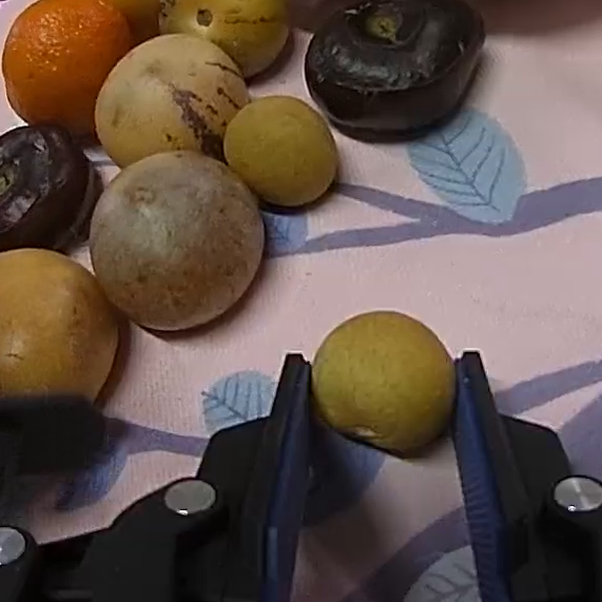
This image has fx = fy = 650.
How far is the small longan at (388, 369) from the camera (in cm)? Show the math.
True span ≈ 2.4 cm
Edges: (362, 443), (408, 315)
Apparent span = √((408 - 362)² + (443 - 315)²) = 136 px
Distance from the camera = focal length · true span / apparent span = 650 · 2.4 / 136 = 11.5 cm
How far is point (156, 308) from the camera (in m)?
0.129
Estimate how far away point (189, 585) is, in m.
0.066
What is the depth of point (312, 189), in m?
0.153
